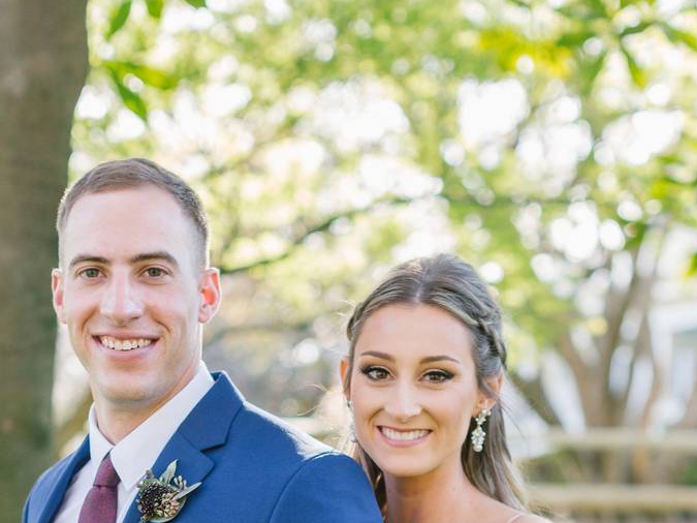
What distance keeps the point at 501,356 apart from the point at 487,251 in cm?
512

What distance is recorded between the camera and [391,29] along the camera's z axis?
27.1 feet

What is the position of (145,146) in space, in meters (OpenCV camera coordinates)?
(-1.35, -0.77, 7.73)

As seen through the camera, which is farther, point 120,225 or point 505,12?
point 505,12

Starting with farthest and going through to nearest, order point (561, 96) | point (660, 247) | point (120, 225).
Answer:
1. point (561, 96)
2. point (660, 247)
3. point (120, 225)

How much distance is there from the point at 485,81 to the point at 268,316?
13.6 feet

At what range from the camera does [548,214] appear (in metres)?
7.55

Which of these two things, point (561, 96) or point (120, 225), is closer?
point (120, 225)

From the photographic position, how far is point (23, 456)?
11.7 ft

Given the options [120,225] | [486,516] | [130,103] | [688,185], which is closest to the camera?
[120,225]

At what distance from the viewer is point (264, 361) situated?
20.0 m

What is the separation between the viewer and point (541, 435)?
1146 centimetres

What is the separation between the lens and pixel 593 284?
1771 centimetres

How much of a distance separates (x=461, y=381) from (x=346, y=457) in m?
0.72

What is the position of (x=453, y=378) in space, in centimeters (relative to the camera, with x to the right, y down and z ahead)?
(28, 31, 308)

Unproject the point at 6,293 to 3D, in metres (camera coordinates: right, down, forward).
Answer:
(-1.04, 0.10, 3.50)

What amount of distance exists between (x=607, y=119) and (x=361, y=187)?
3849 mm

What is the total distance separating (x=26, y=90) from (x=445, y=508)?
1.74 meters

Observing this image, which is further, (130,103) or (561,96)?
(561,96)

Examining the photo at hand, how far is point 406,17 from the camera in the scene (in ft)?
27.4

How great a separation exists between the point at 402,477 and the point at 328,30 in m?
5.58

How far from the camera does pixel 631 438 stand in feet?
39.1

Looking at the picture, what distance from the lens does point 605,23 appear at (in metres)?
4.86
